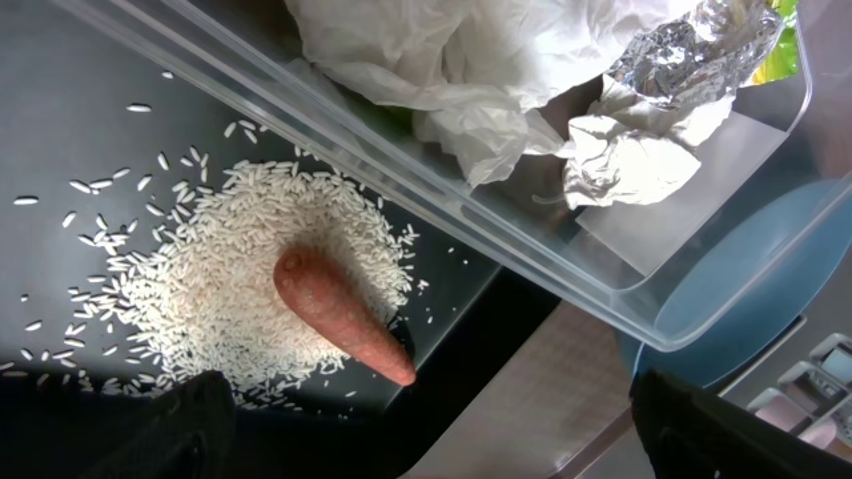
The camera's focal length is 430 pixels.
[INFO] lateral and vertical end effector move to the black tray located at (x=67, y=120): 12 cm to the left and 5 cm up.
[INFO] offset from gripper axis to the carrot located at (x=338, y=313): 4 cm to the left and 4 cm down.
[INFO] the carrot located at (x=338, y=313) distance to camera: 19 cm.
